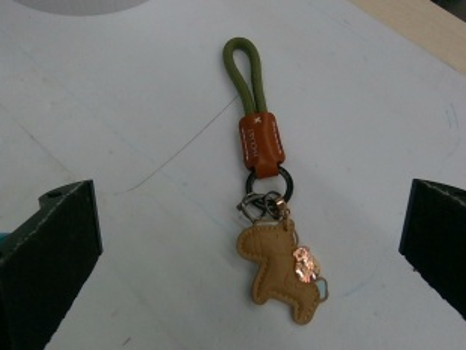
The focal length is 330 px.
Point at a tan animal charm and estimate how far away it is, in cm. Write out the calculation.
Pixel: (289, 274)
Edge pixels: (267, 221), (299, 323)
Span in the image = sqrt((299 - 267)^2 + (323 - 221)^2) = 107 px
True span: about 5.5 cm
Depth = focal length * true span / span in the image = 330 * 5.5 / 107 = 17.0 cm
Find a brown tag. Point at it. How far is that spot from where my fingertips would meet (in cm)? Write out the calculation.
Where the fingertips would meet: at (240, 198), depth: about 11.2 cm
Brown tag: at (265, 155), depth: about 19.0 cm
Forward = object depth - fingertip depth = 19.0 - 11.2 = 7.8 cm
Right of the fingertips: about 2.1 cm
Down from the fingertips: about -2.1 cm
Straight-line distance = sqrt(forward^2 + right^2 + down^2) = sqrt(7.8^2 + 2.1^2 + (-2.1)^2) = 8.3 cm
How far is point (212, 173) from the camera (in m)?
0.198
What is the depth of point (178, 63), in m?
0.225
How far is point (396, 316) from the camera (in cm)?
17.5
